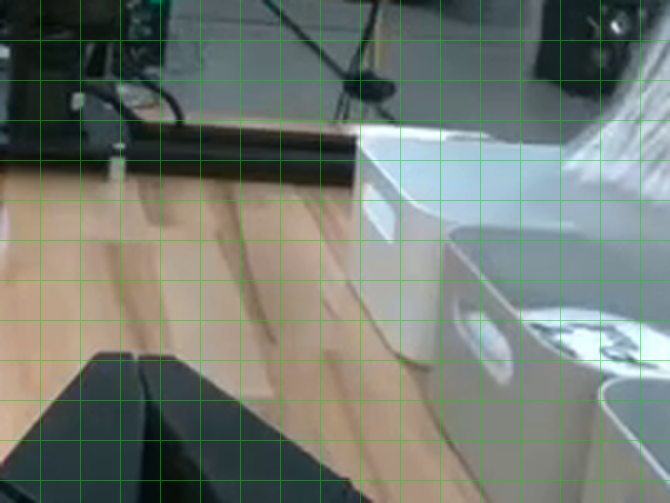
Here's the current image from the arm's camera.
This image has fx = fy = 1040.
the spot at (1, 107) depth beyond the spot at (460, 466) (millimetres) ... 288
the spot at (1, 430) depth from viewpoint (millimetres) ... 400
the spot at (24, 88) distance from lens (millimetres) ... 700
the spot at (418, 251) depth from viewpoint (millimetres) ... 504
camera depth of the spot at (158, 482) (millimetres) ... 85
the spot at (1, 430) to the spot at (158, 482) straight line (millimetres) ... 341
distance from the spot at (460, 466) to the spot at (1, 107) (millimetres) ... 455
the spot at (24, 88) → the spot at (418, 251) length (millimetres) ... 340
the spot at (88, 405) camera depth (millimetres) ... 87
